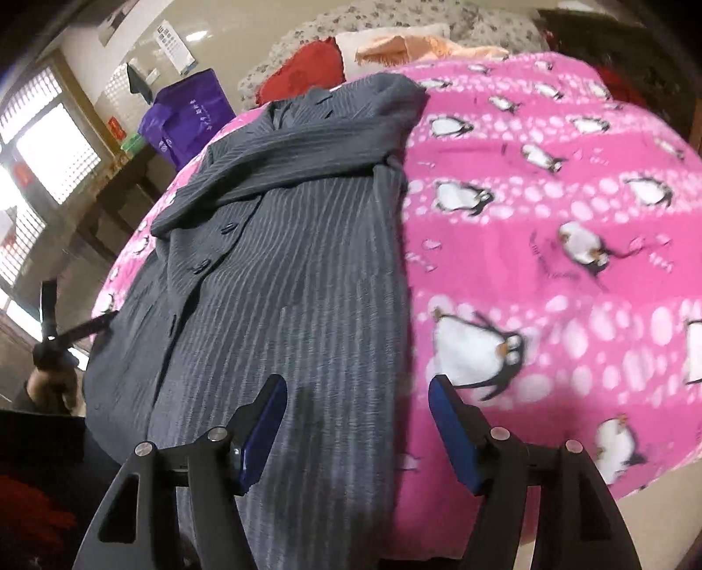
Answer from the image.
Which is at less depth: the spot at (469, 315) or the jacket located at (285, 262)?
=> Between the spot at (469, 315) and the jacket located at (285, 262), the lens is nearest to the spot at (469, 315).
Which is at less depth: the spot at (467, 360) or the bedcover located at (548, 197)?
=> Between the spot at (467, 360) and the bedcover located at (548, 197), the lens is nearest to the spot at (467, 360).
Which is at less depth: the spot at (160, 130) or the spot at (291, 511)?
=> Between the spot at (160, 130) and the spot at (291, 511), the lens is nearest to the spot at (291, 511).
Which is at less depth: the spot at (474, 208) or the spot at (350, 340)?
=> Between the spot at (474, 208) and the spot at (350, 340), the lens is nearest to the spot at (350, 340).
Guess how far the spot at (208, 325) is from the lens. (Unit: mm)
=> The distance between the lens and the spot at (208, 325) is 179 mm.
